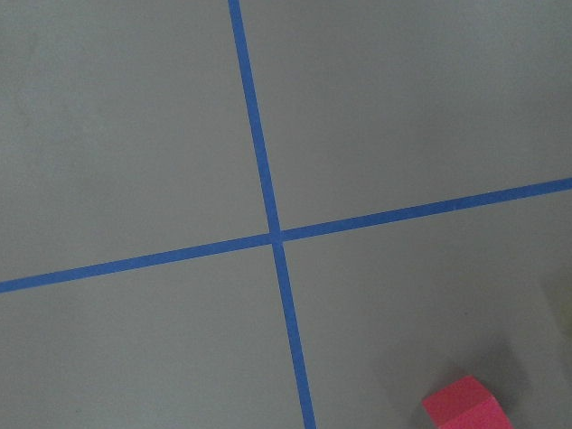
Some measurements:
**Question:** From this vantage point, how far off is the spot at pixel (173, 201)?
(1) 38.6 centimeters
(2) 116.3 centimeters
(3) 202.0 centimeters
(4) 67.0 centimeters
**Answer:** 1

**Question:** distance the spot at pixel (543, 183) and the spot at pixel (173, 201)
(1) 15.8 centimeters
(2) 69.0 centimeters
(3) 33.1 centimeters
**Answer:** 3

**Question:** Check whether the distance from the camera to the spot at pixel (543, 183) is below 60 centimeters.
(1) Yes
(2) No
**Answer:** 1

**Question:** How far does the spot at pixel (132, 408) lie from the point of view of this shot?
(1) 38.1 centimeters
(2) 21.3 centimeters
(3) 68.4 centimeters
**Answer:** 1

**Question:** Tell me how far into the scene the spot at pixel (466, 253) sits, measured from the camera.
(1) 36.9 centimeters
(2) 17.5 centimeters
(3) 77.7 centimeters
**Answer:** 1

